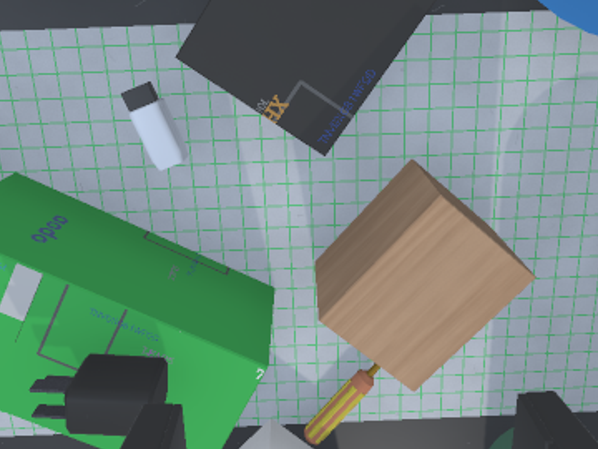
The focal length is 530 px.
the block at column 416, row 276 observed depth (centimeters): 24.9
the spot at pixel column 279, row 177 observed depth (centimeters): 29.6
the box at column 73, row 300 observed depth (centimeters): 23.9
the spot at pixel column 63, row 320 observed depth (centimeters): 24.2
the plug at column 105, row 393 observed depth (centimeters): 22.4
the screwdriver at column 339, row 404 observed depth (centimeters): 33.8
